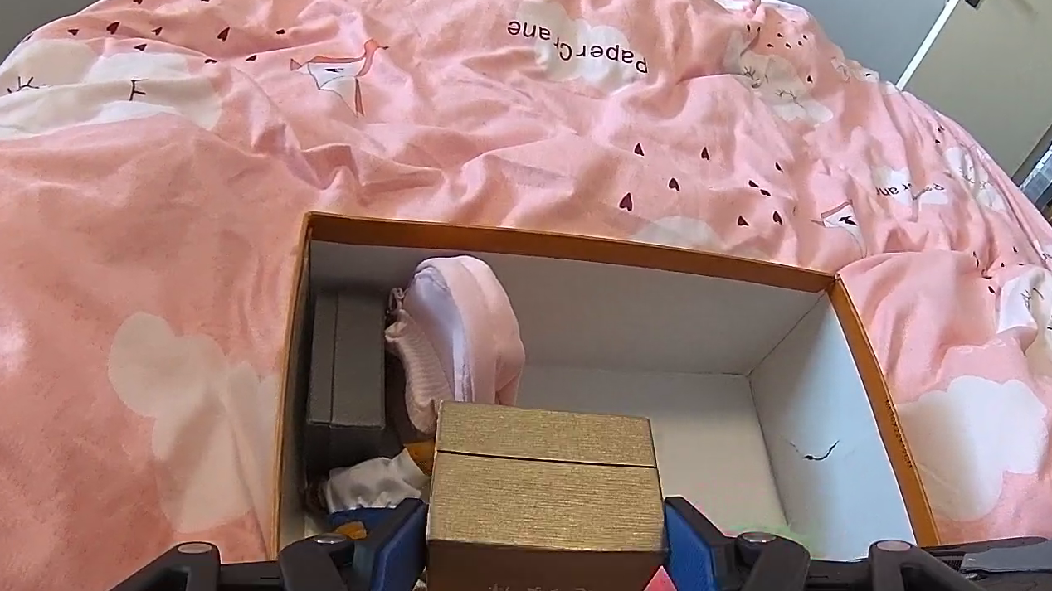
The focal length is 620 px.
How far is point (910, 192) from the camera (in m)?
0.747
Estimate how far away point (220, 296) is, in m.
0.305
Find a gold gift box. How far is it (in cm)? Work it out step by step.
Position in the image: (544, 506)
Endpoints: (429, 513), (664, 528)
Apparent span = √((664 − 429)² + (528 − 513)²) = 235 px
Actual span ≈ 5.3 cm
Depth = focal length × actual span ÷ apparent span = 620 × 5.3 ÷ 235 = 14.0 cm
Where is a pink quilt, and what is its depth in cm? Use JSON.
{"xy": [461, 99], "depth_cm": 51.5}
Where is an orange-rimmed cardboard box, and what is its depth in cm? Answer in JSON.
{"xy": [569, 241], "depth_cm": 29.2}
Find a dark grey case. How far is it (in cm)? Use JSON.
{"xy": [344, 358], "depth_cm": 26.8}
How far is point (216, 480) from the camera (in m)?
0.251
